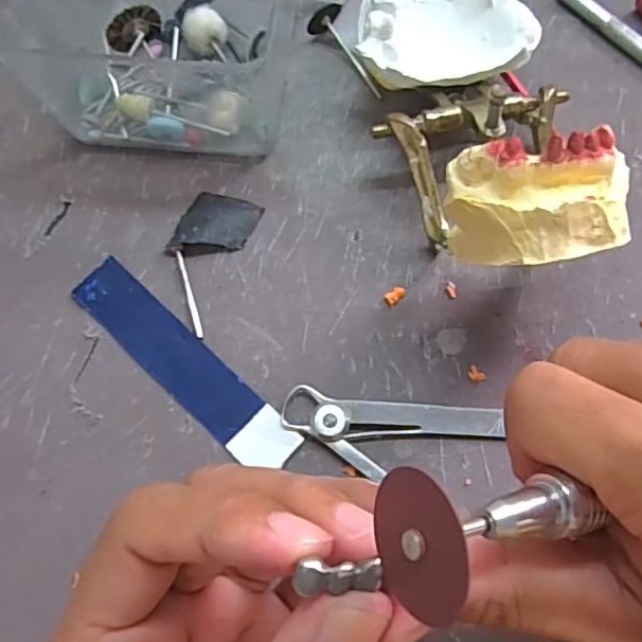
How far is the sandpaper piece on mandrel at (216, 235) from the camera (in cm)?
23.9
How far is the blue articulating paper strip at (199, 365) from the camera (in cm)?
22.5
